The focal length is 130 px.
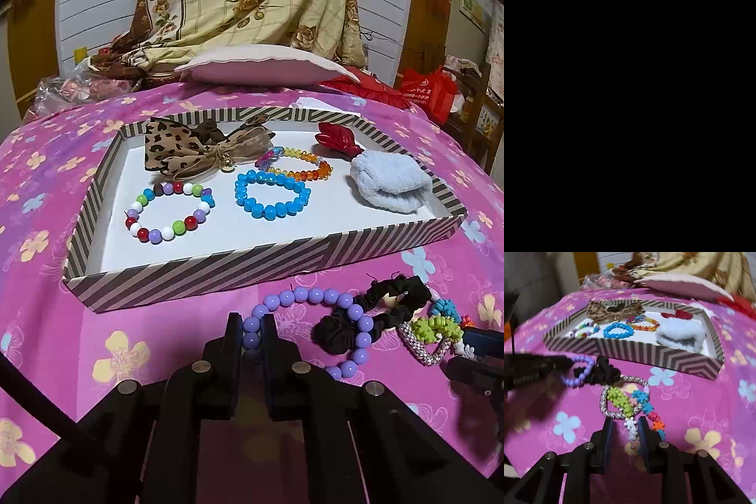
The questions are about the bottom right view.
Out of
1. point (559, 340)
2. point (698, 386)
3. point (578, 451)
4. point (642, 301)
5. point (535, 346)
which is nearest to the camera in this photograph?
point (578, 451)

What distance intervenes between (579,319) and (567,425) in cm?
29.2

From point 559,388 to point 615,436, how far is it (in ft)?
0.35

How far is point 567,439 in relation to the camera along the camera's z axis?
0.377ft

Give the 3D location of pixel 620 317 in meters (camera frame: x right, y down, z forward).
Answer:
(-0.021, -0.145, 0.284)

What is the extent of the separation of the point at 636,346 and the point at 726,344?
200 mm

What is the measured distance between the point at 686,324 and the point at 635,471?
0.674 ft

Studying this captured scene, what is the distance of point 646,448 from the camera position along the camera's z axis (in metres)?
0.07

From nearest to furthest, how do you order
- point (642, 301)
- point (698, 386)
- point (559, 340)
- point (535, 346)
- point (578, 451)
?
point (578, 451) → point (698, 386) → point (559, 340) → point (535, 346) → point (642, 301)

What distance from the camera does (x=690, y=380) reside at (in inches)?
6.18

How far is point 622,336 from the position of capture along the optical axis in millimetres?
229

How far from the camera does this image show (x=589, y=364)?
0.547 feet

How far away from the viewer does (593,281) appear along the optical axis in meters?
0.76

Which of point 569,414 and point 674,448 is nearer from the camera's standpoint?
point 674,448

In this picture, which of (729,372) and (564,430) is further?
(729,372)

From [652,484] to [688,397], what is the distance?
102 millimetres

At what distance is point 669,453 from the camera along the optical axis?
0.212 feet

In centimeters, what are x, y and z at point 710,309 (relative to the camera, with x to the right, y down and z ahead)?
(29.6, -25.5, 35.6)

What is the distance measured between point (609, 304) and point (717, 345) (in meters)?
0.32

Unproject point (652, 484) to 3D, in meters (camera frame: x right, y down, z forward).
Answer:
(0.022, 0.092, 0.082)

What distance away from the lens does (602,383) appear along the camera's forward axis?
0.16 m

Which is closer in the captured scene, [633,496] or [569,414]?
[633,496]

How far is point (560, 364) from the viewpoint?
16.5cm
